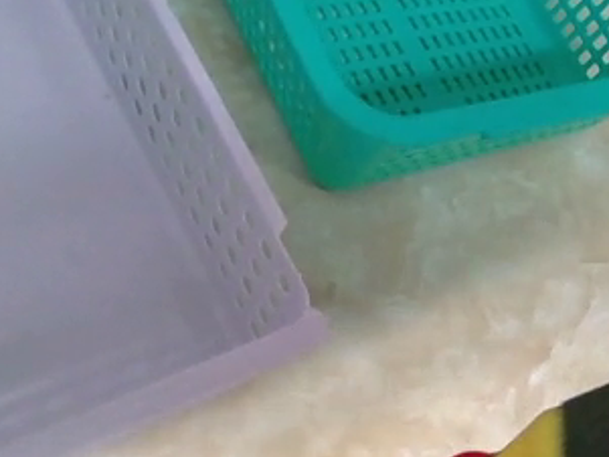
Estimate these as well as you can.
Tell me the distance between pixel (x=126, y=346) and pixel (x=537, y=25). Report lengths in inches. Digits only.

12.9

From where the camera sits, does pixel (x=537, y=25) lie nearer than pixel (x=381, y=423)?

No.

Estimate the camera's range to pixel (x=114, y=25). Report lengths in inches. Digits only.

14.8

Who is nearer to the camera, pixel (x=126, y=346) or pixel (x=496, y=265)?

pixel (x=126, y=346)

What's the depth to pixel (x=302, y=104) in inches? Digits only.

14.7

